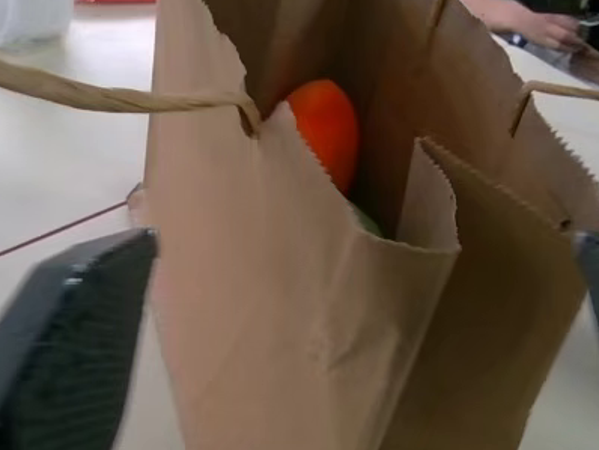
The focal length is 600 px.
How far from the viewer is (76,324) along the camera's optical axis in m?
0.07

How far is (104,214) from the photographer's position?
1.023 ft

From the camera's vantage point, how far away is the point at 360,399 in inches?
5.01

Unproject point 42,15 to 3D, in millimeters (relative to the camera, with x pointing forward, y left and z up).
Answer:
(400, 174, 143)

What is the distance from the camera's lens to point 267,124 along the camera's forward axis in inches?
5.75

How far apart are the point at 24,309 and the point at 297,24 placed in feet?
0.71

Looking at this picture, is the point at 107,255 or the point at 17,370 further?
the point at 107,255

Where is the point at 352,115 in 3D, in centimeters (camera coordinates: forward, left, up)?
(26.1, -2.4, 4.8)

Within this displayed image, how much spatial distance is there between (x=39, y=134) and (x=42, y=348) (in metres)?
0.33

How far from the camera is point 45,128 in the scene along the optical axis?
1.210 feet

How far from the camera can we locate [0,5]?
14.96 inches

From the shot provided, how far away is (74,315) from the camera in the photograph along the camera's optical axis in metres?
0.07

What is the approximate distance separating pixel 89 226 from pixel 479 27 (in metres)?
0.21

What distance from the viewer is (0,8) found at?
0.38 meters

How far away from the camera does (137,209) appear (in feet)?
1.02

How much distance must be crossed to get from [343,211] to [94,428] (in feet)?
0.21

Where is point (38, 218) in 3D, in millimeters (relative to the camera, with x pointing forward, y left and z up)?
(299, 131, 3)

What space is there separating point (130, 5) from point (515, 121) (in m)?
0.45

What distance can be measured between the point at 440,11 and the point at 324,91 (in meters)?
0.06
